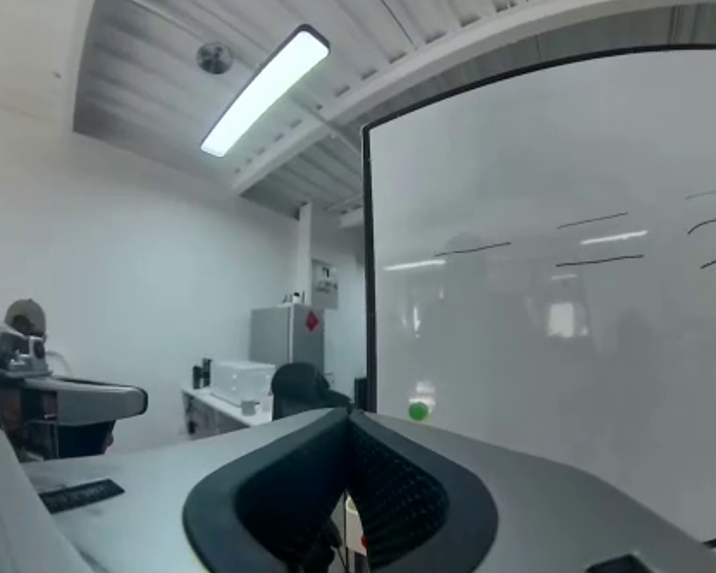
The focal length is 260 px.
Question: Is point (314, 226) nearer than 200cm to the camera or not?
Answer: no

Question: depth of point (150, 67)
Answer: Roughly 127cm.

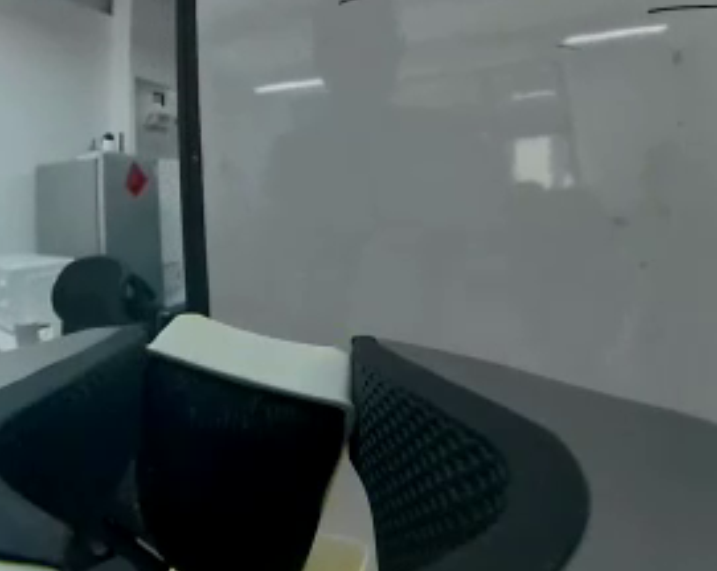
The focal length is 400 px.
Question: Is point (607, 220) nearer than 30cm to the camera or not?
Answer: yes

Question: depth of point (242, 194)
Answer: Roughly 28cm.

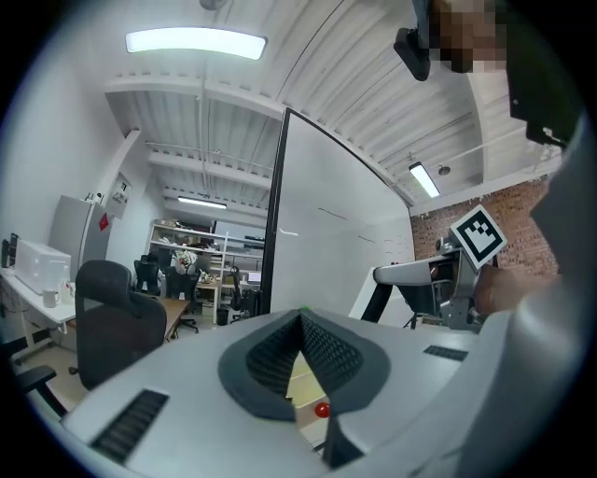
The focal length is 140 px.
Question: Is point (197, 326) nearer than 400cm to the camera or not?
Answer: yes

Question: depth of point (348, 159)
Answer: Roughly 57cm.

